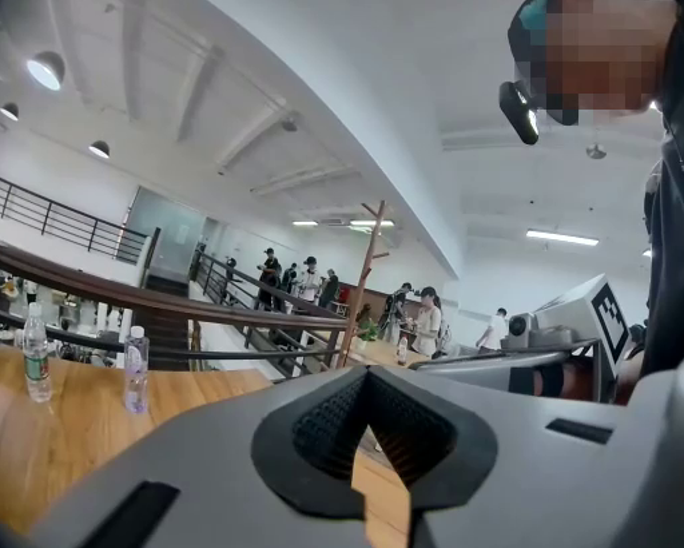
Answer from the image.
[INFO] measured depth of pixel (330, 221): 5.01 meters
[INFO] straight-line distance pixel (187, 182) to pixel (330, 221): 3.78 meters
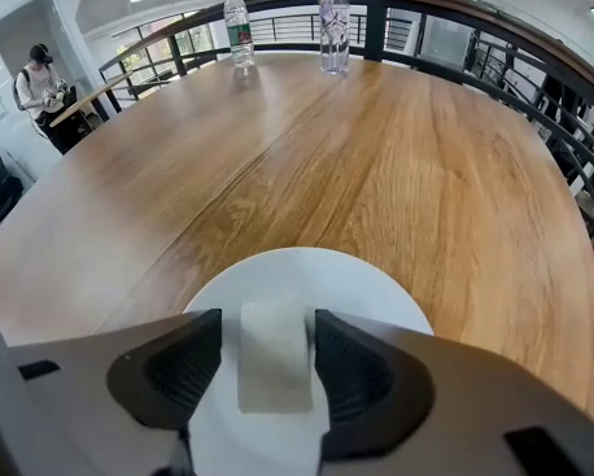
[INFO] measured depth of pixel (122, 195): 0.17 meters
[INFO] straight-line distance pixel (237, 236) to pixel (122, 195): 0.17 meters
